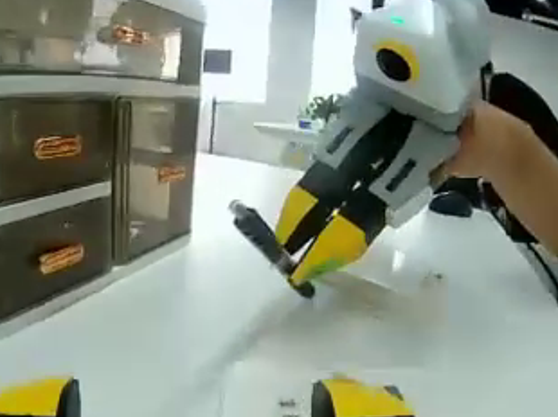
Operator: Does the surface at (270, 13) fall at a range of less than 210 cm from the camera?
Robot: no
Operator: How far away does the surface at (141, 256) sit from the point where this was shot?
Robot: 0.30 m
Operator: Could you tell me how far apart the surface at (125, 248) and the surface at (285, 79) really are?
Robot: 4.62 m
